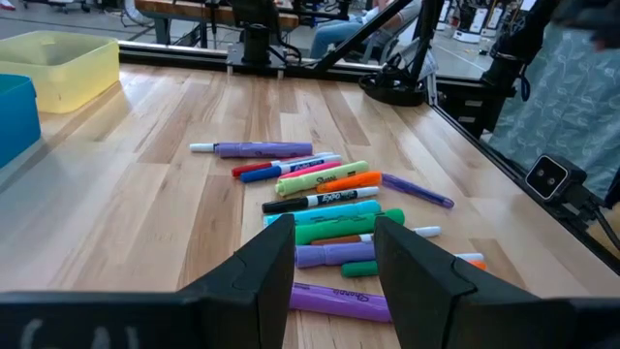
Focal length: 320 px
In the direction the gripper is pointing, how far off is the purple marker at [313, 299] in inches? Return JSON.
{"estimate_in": 3.5}

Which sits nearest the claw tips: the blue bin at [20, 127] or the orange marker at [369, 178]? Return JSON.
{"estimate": "orange marker"}

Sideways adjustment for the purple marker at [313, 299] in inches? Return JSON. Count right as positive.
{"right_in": -0.4}

